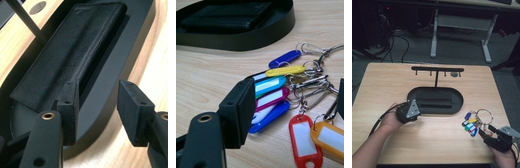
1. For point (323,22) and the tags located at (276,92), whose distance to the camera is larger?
point (323,22)
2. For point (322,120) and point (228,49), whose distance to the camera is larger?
point (228,49)
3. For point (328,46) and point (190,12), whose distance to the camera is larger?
point (190,12)
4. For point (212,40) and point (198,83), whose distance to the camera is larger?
point (212,40)
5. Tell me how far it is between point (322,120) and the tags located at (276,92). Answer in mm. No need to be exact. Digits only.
51
